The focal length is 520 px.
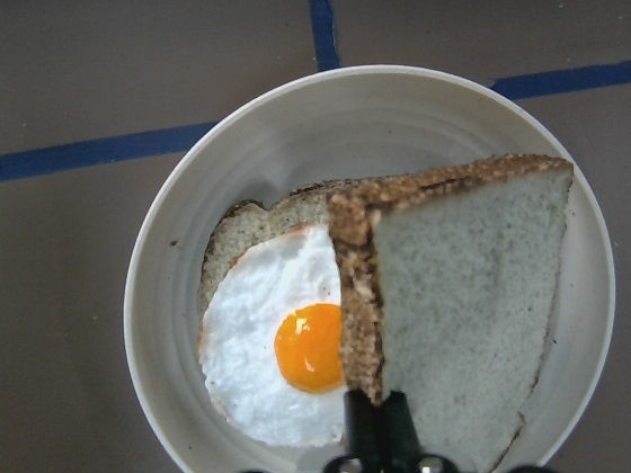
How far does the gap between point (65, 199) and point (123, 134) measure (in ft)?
0.117

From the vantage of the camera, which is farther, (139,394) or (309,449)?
(309,449)

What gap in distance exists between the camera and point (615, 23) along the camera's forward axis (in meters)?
0.221

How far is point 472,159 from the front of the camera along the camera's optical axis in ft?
0.711

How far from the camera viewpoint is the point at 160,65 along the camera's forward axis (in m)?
0.210

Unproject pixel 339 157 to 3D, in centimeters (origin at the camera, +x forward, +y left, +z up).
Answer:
(21.7, -1.0, 3.3)

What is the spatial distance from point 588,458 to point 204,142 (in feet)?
0.789

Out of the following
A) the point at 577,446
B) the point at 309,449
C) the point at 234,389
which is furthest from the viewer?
the point at 577,446

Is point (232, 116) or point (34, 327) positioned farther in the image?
point (34, 327)

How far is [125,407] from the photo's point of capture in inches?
9.17

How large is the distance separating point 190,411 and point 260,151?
109 mm

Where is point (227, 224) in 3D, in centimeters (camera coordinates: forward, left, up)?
(20.8, 3.5, 0.5)

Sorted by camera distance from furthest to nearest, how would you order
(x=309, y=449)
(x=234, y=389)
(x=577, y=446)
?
(x=577, y=446) → (x=309, y=449) → (x=234, y=389)

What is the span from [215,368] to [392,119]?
0.122m

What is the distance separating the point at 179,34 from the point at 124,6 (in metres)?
0.023

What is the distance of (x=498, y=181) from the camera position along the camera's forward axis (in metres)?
0.152

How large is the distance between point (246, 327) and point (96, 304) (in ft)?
0.223

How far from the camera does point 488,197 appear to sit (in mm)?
151

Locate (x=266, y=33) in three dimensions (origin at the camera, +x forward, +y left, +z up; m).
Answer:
(0.211, 0.020, 0.082)

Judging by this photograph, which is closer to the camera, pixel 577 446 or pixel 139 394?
pixel 139 394

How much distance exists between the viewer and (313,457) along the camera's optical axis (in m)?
0.234

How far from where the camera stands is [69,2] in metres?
0.204

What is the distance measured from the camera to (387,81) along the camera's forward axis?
193mm
